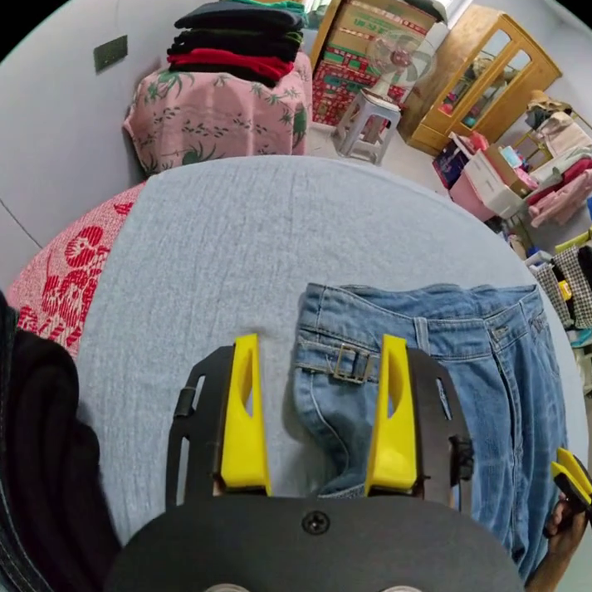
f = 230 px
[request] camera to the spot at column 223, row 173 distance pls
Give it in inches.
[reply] The distance from the camera to the spot at column 223, row 173 is 10.2 inches.
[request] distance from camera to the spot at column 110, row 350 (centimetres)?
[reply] The estimated depth of the spot at column 110, row 350 from the camera is 16.1 centimetres.
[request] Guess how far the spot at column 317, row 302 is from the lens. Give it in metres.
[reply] The distance from the camera to the spot at column 317, row 302 is 0.202 metres.
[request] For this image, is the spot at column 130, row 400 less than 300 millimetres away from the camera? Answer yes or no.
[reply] Yes.
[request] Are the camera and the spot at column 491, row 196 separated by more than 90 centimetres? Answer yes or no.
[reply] Yes.
